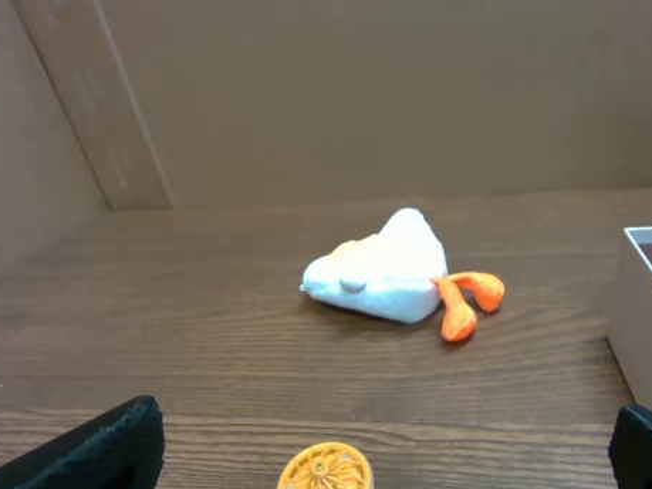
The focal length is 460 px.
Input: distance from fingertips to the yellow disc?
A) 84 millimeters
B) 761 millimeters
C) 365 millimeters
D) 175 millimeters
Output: D) 175 millimeters
